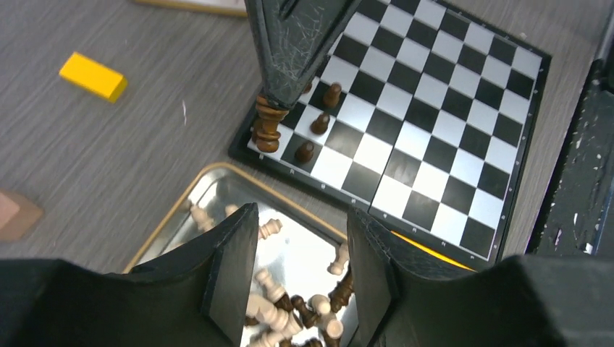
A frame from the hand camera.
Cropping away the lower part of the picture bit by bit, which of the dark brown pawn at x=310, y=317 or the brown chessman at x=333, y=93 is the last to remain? The brown chessman.
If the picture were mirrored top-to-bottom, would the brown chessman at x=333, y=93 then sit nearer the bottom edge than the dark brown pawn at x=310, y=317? Yes.
